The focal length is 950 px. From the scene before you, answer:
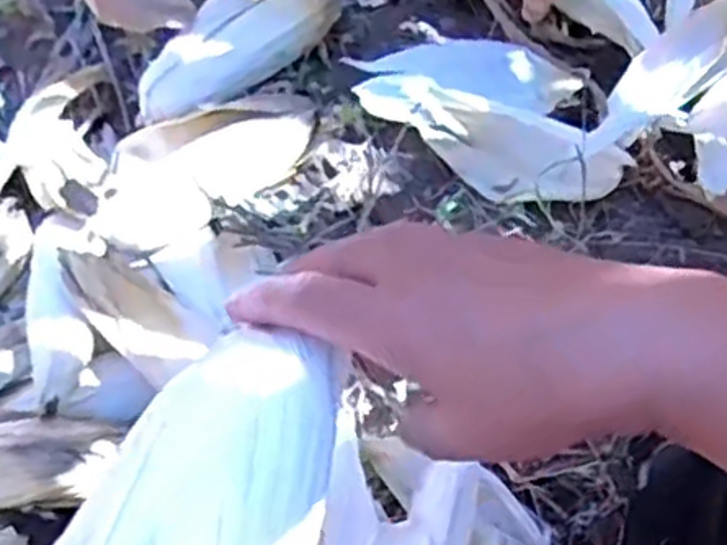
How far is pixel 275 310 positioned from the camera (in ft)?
1.11

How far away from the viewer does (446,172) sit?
931 mm

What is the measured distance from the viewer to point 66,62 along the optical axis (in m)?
1.07

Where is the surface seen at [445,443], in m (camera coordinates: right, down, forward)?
(0.028, 0.058, 0.318)

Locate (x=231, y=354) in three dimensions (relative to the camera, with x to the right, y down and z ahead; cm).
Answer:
(-4.1, 2.9, 33.0)

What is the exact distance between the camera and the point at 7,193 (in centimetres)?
100.8

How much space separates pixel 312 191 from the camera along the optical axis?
92.0 cm

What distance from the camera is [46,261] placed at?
89.8cm

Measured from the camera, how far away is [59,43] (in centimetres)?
107.5

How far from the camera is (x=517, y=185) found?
886 millimetres

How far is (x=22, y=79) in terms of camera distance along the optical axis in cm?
111.3

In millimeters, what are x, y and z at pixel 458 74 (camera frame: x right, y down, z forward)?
(101, -192, 971)

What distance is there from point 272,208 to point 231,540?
24.86 inches
